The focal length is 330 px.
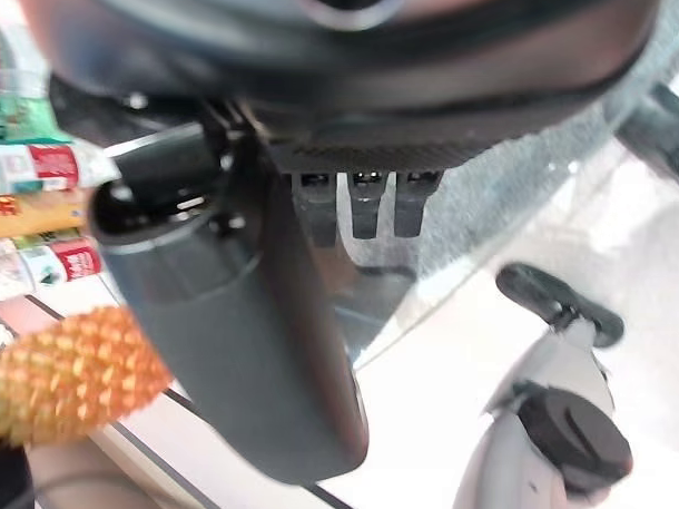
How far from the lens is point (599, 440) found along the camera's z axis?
256 mm

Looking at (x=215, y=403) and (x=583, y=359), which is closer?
(x=215, y=403)

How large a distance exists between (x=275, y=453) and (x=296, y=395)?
0.069 feet

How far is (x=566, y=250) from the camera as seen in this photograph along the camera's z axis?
0.553 m

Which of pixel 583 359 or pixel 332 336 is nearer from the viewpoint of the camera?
pixel 332 336

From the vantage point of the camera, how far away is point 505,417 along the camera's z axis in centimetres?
27.2

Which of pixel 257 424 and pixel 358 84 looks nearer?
pixel 358 84

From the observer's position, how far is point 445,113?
0.175 feet

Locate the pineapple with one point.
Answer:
(69, 373)

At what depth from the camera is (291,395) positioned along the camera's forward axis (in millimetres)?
69

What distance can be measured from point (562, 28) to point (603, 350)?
2.288 feet

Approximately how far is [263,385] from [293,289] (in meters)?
0.021

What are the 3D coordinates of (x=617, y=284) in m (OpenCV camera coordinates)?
(0.440, 0.048, 0.533)

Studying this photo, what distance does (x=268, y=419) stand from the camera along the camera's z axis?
2.80 inches

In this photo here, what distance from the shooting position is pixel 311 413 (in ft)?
0.244

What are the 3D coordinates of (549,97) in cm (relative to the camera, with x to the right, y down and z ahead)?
(3.1, -2.4, 5.1)

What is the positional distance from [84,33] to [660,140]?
0.608 metres

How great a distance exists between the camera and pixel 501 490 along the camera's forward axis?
21.7cm
